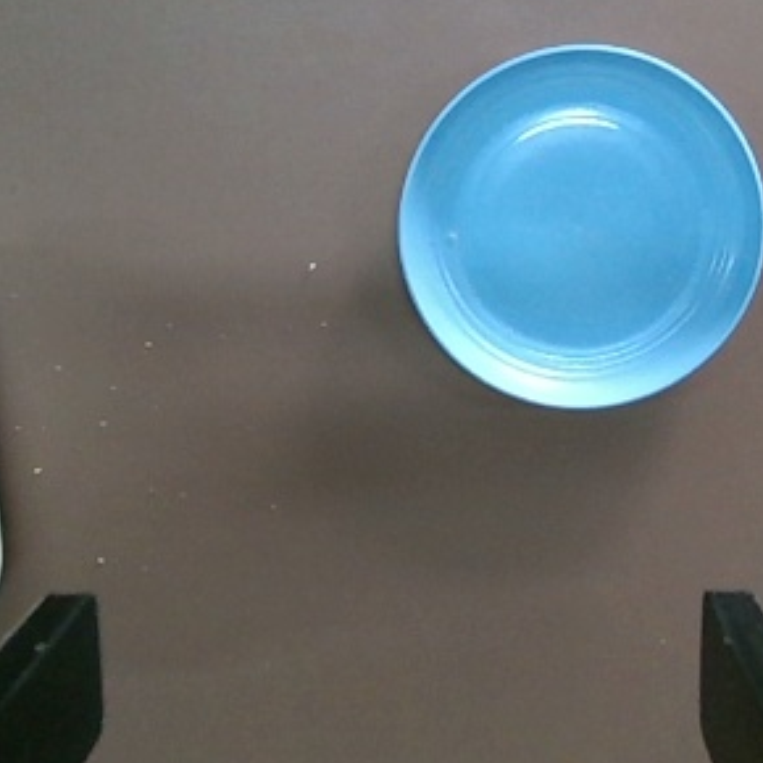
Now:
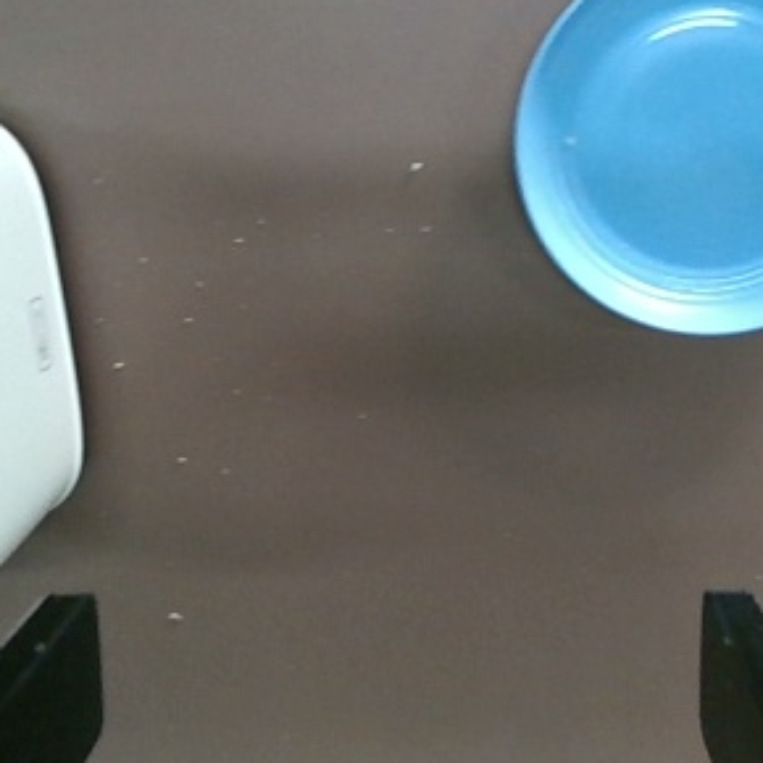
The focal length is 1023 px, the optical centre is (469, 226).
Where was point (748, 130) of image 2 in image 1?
[614, 217]
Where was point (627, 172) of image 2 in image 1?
[506, 261]
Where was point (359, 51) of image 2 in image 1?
[253, 163]
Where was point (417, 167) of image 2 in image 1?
[312, 266]
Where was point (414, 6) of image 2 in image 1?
[302, 120]
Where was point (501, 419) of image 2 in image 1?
[405, 502]
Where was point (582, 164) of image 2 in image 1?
[464, 256]
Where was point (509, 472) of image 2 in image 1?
[416, 553]
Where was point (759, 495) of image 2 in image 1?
[655, 561]
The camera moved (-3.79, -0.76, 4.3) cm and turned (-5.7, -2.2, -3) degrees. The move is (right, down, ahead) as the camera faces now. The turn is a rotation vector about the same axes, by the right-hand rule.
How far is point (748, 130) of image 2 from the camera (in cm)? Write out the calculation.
In image 1: (614, 217)
Lens distortion: small
Without the rotation = (614, 217) rotated by (5.7, 2.2, 3) degrees = (658, 123)
Parallax in x = 658 - 748 = -90 px
Pixels from centre = 658 - 469 = 189 px
Depth = (focal length * move right - pixels from centre * move ahead) / parallax = (1023 * (-3.79) - 189 * 4.3) / (-90) = (-3877.17 - 812.7) / (-90) = -4689.87 / (-90) = 52.1 cm
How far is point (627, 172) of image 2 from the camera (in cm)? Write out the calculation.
In image 1: (506, 261)
Lens distortion: small
Without the rotation = (506, 261) rotated by (5.7, 2.2, 3) degrees = (546, 162)
Parallax in x = 546 - 627 = -81 px
Pixels from centre = 546 - 469 = 77 px
Depth = (focal length * move right - pixels from centre * move ahead) / parallax = (1023 * (-3.79) - 77 * 4.3) / (-81) = (-3877.17 - 331.1) / (-81) = -4208.27 / (-81) = 52.0 cm
